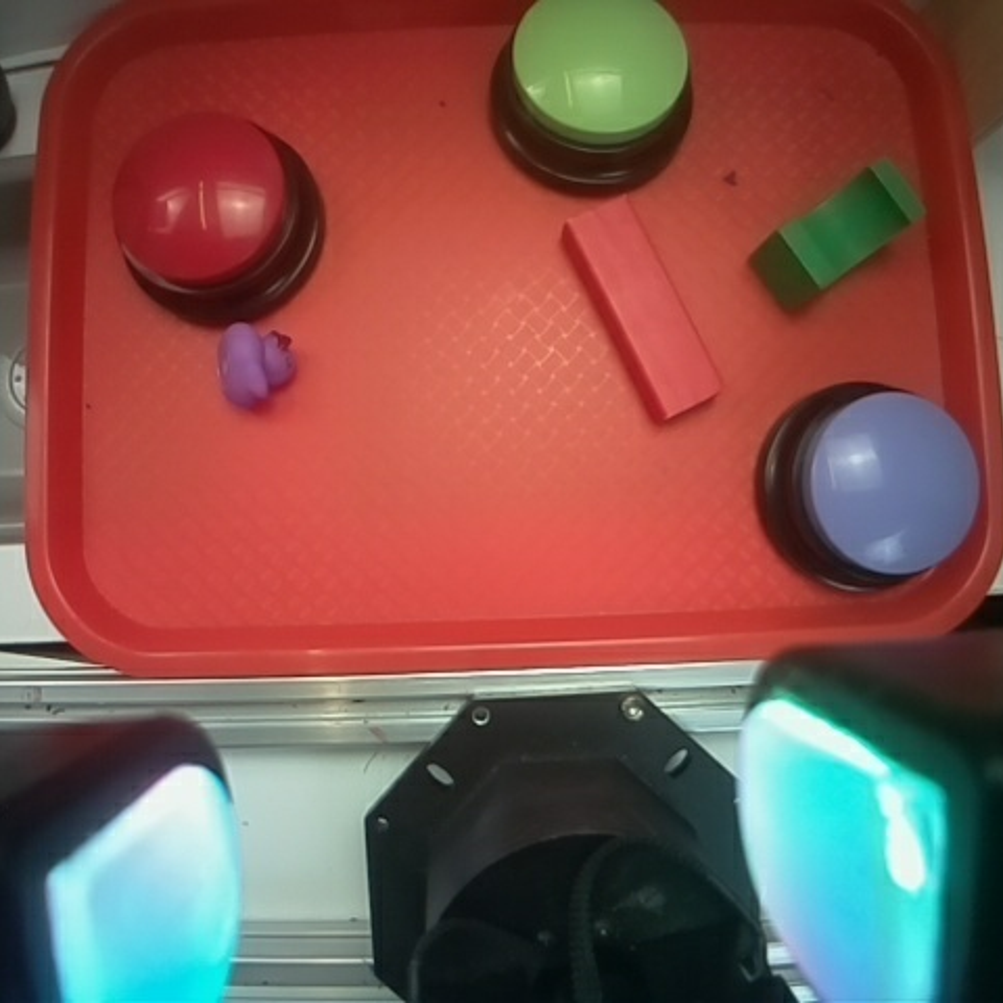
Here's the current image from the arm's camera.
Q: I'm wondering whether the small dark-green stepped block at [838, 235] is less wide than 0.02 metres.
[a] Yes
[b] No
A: b
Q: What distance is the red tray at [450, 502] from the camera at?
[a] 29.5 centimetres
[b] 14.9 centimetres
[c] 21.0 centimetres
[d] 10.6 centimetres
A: a
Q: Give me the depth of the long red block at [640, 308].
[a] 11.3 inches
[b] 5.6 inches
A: a
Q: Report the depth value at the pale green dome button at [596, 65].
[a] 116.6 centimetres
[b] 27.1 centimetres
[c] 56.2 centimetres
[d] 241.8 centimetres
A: b
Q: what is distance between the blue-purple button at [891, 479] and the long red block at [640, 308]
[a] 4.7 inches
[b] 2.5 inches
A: a
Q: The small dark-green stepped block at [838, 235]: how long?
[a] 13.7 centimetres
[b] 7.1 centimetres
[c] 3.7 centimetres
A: b
